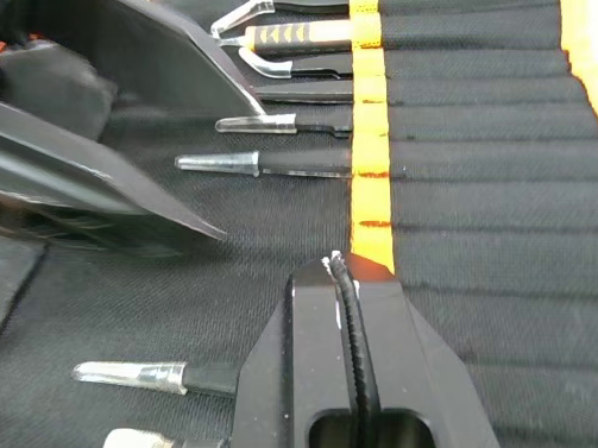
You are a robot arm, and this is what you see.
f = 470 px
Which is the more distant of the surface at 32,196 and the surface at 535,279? the surface at 535,279
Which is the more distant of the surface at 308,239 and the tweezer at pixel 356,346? the surface at 308,239
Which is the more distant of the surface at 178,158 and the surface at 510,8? the surface at 510,8
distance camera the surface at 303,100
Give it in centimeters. 15.6 cm
